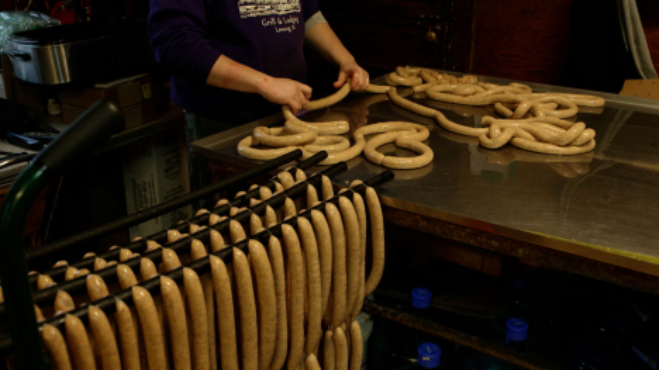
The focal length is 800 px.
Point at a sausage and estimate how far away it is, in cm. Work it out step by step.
Pixel: (311, 284)
Endpoints: (304, 218), (314, 349)
Span in the image = √((314 − 304)² + (349 − 218)²) = 131 px
True span ≈ 23.8 cm
Distance from the camera = focal length × true span ÷ span in the image = 800 × 23.8 ÷ 131 = 145.3 cm
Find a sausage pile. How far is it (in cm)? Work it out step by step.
Pixel: (496, 132)
Endpoints: (240, 144), (603, 104)
Span in the image = √((603 − 240)² + (144 − 104)²) = 365 px
True span ≈ 88.7 cm
Distance from the camera = focal length × true span ÷ span in the image = 800 × 88.7 ÷ 365 = 194.4 cm
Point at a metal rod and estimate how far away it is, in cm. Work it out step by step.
Pixel: (220, 253)
Endpoints: (0, 346), (389, 172)
Span in the image = √((389 − 0)² + (346 − 172)²) = 426 px
True span ≈ 67.4 cm
Distance from the camera = focal length × true span ÷ span in the image = 800 × 67.4 ÷ 426 = 126.6 cm
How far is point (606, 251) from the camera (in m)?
1.475
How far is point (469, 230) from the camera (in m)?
1.585
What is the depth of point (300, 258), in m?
1.417
